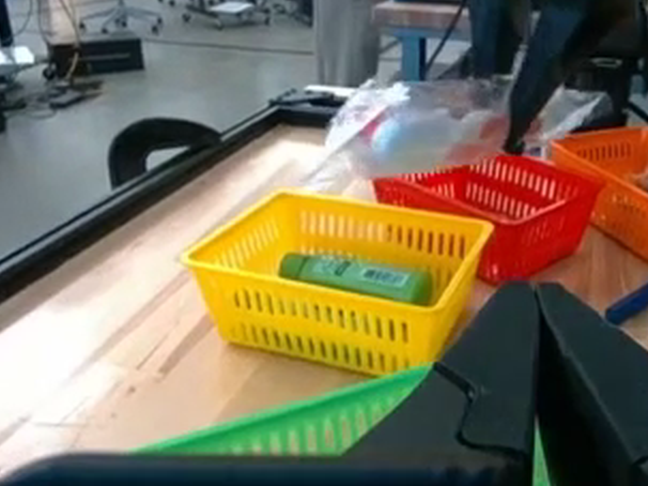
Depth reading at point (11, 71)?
Approximately 399.1 cm
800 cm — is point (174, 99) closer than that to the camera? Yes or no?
Yes
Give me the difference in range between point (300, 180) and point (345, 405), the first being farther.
Approximately 36.9 cm
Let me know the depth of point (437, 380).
Approximately 7.2 cm
